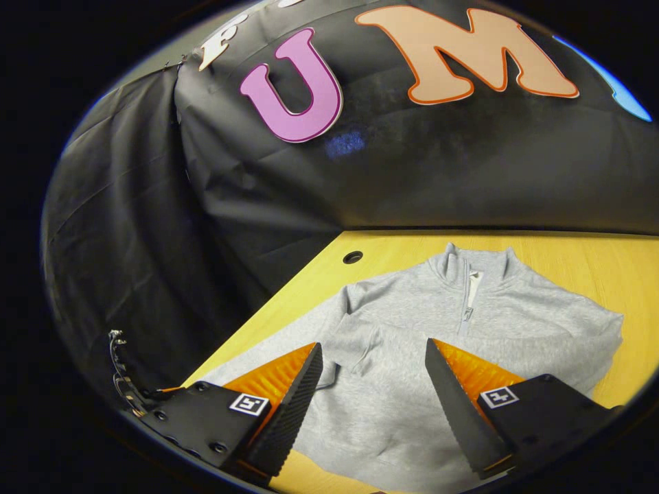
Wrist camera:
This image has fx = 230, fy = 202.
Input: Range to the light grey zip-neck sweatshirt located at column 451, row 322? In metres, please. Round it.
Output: 0.28
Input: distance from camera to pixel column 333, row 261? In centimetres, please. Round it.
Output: 59
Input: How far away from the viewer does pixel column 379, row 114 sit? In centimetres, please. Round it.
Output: 36
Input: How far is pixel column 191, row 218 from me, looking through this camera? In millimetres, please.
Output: 718
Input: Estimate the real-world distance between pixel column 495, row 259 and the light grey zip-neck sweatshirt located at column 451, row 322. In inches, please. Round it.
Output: 6
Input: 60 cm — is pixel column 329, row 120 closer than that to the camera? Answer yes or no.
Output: Yes
